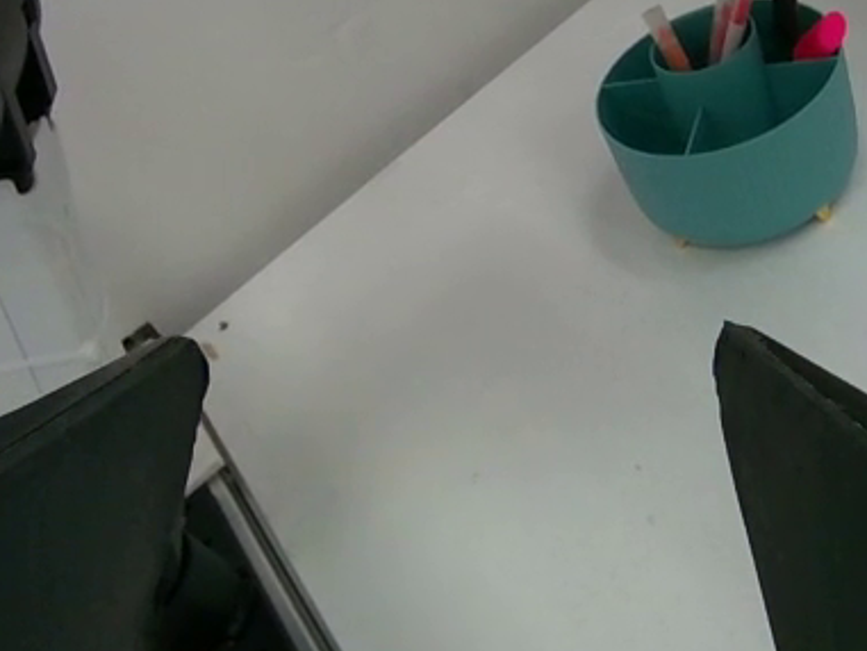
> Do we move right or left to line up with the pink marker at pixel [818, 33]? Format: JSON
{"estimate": "right"}
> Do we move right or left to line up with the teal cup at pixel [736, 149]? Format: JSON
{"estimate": "right"}
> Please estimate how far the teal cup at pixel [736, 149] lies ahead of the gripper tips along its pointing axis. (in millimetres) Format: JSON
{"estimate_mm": 266}
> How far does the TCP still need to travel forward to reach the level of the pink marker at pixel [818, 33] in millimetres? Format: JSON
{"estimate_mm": 312}
